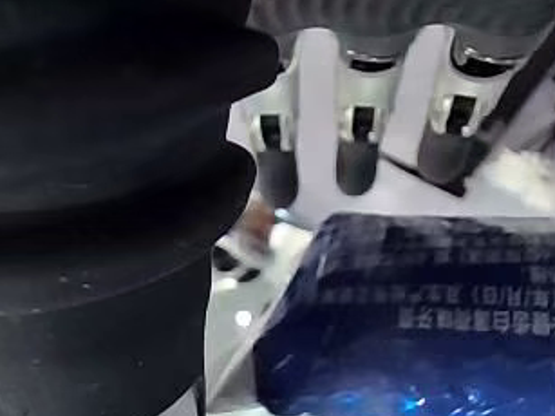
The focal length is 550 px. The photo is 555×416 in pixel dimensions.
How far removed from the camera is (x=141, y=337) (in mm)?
66

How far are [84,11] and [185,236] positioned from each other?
0.024 m

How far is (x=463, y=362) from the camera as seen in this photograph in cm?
8.4

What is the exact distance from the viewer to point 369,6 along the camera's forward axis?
85 mm

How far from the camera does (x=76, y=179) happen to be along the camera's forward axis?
53 millimetres

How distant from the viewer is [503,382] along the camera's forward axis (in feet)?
0.271

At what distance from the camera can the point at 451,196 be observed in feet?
2.011

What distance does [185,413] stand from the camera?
7.5cm

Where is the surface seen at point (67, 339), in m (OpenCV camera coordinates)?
(-0.023, 0.015, 0.062)

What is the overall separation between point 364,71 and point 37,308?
117mm

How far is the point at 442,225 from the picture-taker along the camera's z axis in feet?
0.341

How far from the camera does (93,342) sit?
0.206 ft

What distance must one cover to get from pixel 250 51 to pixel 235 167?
14 millimetres

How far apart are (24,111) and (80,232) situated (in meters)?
0.013

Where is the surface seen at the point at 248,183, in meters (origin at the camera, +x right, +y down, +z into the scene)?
(-0.003, -0.003, 0.069)

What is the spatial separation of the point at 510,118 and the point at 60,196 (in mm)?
542

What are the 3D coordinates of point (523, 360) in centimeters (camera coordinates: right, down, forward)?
(3.9, 2.4, 8.2)

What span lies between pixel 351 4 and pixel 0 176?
0.057m
